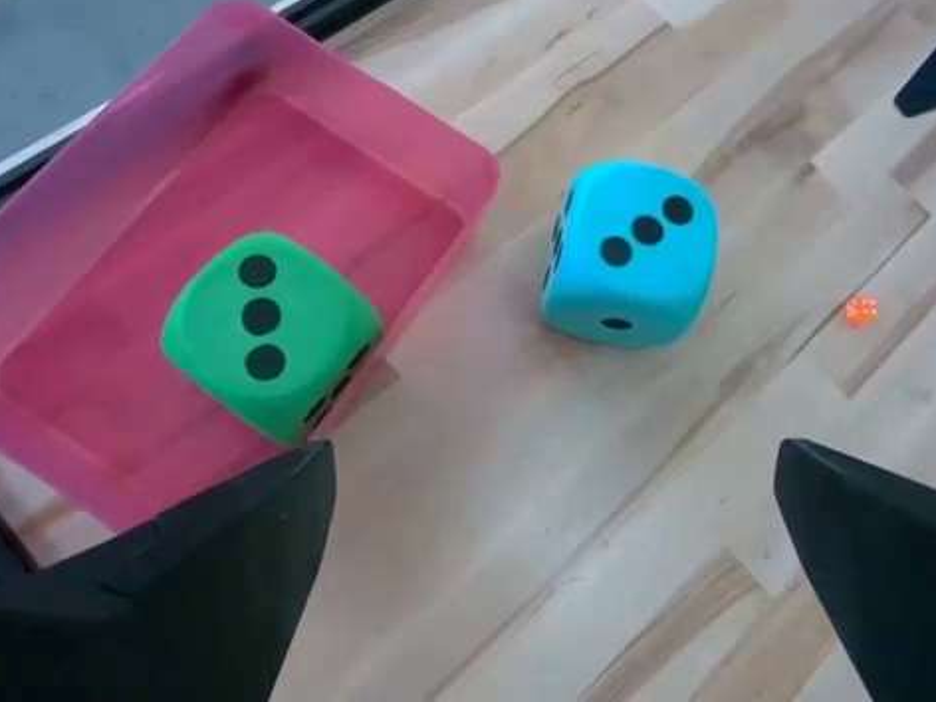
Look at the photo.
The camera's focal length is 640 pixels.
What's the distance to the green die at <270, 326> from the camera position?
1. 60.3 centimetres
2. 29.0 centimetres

2

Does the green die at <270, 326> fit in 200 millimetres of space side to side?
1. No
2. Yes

2

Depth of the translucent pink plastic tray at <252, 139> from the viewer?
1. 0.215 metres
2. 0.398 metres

2

